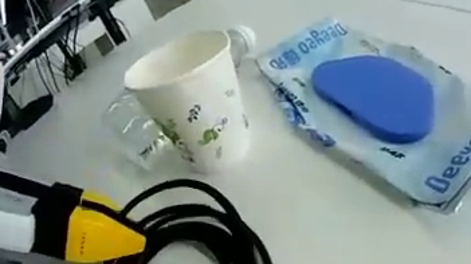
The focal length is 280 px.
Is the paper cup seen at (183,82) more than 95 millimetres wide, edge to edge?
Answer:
No.
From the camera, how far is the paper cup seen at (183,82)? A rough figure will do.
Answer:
14 centimetres, roughly.
